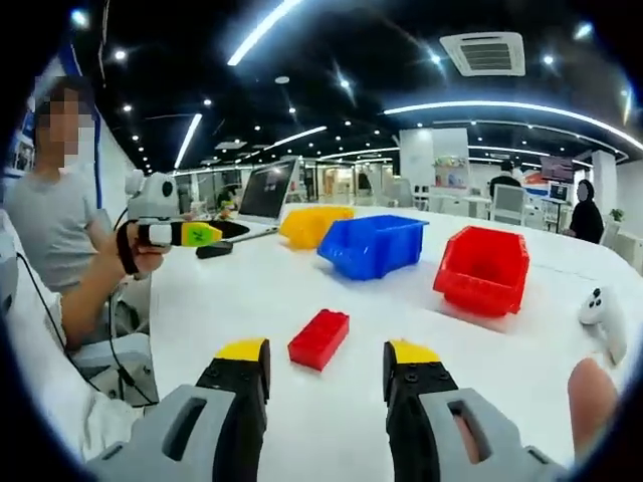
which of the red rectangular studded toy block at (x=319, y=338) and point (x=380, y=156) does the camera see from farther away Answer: point (x=380, y=156)
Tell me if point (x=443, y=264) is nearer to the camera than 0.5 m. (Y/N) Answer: Y
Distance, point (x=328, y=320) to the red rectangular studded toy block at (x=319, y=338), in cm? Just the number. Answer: 2.6
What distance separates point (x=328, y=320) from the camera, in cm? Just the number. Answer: 19.1
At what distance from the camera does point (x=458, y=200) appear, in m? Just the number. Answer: 2.669
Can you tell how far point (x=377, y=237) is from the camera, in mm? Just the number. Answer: 290
